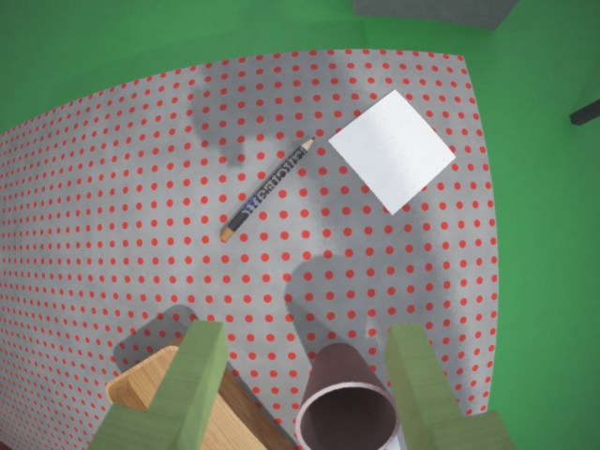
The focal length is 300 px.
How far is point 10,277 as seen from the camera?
0.288 metres

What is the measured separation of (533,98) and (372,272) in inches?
63.74

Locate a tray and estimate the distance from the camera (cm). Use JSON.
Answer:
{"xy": [220, 420], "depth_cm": 25.9}

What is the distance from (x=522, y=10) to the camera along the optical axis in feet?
3.814

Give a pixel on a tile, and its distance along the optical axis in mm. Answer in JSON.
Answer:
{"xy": [392, 150], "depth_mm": 268}

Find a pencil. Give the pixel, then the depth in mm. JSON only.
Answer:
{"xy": [264, 190], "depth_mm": 265}

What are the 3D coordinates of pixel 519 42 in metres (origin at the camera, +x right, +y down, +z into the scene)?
(1.266, -1.050, 1.151)

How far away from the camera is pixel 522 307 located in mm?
1077

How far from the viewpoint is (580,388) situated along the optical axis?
100.7 centimetres

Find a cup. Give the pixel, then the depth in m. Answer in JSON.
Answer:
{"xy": [345, 407], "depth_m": 0.219}

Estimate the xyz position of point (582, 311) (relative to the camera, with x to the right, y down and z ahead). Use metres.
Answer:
(1.535, 0.471, 1.045)

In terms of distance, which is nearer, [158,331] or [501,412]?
[158,331]

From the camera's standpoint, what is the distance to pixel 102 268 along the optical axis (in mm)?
279

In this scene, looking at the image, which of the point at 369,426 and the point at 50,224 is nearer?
the point at 369,426

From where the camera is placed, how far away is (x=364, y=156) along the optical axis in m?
0.269

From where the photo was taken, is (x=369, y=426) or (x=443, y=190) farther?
(x=443, y=190)

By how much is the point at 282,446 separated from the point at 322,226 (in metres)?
0.226

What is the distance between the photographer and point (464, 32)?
1170 millimetres

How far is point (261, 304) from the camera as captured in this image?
268 millimetres

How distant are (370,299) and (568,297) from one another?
1.572 meters

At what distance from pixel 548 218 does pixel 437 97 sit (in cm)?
135.0
